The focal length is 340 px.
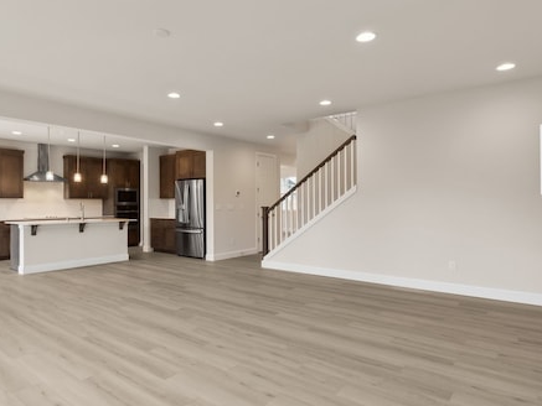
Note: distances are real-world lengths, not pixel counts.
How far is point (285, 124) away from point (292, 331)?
4.31m

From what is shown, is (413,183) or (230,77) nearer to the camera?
(230,77)

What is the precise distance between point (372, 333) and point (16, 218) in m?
8.11

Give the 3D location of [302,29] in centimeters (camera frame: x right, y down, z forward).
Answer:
(24, -149, 301)

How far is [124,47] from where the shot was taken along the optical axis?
3142 mm

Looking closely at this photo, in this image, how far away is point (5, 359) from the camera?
8.03ft

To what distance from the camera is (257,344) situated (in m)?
3.00

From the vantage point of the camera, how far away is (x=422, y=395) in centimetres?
233

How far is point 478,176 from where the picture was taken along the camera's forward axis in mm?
4945

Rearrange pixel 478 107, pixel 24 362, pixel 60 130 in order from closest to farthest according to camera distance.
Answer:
pixel 24 362 → pixel 478 107 → pixel 60 130

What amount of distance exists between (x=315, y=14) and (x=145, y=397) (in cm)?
304

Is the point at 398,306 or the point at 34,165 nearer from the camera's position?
the point at 398,306

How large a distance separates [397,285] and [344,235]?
1.07 m

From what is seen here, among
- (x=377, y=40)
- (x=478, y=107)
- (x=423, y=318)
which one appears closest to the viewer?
(x=377, y=40)

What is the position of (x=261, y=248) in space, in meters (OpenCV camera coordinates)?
(-0.32, 1.18, 9.05)

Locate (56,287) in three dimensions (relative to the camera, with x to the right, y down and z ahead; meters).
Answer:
(-3.15, 1.25, 4.66)

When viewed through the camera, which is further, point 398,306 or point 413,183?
point 413,183

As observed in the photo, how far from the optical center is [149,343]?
9.53 ft

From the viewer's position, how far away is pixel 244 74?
4.03 meters

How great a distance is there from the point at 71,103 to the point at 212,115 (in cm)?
222

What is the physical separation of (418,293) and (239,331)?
111 inches

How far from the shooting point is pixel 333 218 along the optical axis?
5.98 m

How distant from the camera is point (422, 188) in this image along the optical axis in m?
5.28
